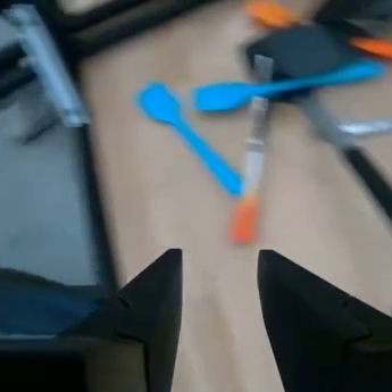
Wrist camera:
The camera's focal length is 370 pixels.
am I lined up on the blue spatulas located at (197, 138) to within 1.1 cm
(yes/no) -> no
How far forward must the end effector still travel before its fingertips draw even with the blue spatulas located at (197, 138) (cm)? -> 33
